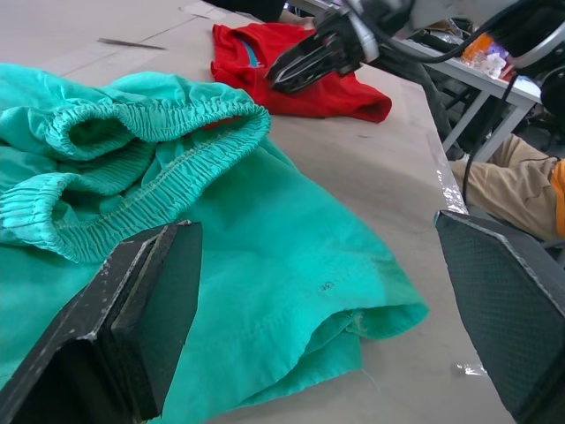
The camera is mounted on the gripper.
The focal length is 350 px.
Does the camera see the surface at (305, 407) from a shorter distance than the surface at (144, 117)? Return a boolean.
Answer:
true
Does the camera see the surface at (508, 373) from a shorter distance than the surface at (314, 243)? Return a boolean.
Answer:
true
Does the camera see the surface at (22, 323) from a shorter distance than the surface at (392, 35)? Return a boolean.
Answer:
true
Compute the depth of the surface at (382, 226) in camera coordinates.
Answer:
Depth: 26 cm.
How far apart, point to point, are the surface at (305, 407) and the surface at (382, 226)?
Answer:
Somewhere around 15 cm.
